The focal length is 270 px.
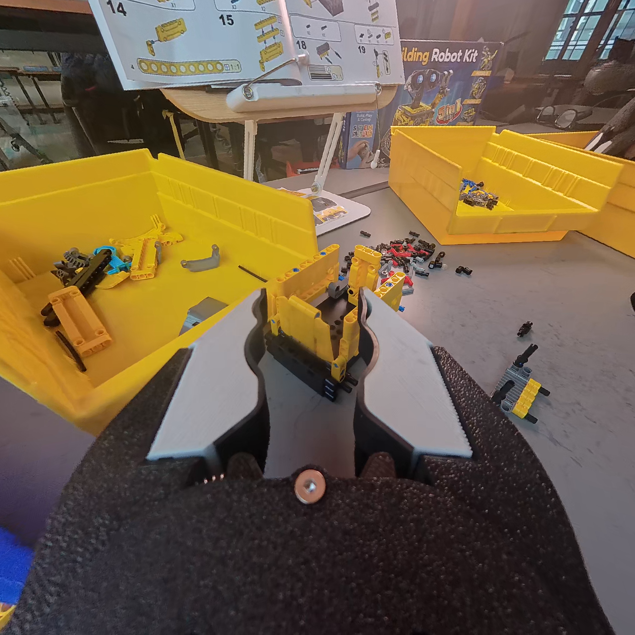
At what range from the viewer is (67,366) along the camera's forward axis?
0.20 metres

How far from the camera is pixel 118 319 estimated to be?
259 mm

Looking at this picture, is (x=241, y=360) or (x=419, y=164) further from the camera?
(x=419, y=164)

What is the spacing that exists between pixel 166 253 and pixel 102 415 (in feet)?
0.84

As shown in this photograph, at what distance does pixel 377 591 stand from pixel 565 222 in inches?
18.95

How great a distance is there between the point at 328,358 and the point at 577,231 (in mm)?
495

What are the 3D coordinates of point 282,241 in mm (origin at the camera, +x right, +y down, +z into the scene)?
(-35, -76, 266)

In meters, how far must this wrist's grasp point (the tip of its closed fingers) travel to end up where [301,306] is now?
0.03

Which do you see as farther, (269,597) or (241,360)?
(241,360)

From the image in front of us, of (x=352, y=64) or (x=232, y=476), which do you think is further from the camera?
(x=352, y=64)

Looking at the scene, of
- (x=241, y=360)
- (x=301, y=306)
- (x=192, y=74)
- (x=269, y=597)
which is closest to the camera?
(x=269, y=597)

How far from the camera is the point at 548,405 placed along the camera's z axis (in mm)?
205

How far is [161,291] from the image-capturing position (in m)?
0.29

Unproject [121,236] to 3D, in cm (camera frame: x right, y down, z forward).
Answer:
(-26.5, -10.9, 36.0)

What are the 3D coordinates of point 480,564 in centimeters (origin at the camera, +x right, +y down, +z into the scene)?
(2.6, 4.0, 4.3)

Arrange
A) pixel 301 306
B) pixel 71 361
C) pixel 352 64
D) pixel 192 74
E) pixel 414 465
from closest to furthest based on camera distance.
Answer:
1. pixel 414 465
2. pixel 301 306
3. pixel 71 361
4. pixel 192 74
5. pixel 352 64

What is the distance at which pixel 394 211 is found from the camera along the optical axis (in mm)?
472

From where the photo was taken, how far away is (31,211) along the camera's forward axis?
28.7 centimetres

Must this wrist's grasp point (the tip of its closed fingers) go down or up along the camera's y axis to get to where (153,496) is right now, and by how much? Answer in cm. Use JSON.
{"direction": "down", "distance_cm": 5.1}

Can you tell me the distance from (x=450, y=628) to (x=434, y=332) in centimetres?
24.3

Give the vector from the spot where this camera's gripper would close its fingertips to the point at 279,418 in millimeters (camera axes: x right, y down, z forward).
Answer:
(-27, 88, 41)

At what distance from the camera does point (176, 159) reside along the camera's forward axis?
0.32m

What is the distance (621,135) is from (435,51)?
36.6cm

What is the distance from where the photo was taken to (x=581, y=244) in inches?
15.46

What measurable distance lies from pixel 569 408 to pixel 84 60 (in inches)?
106.63

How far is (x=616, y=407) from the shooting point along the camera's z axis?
204 millimetres

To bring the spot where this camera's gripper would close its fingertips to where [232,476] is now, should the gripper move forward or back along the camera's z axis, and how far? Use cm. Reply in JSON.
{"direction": "back", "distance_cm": 9.4}
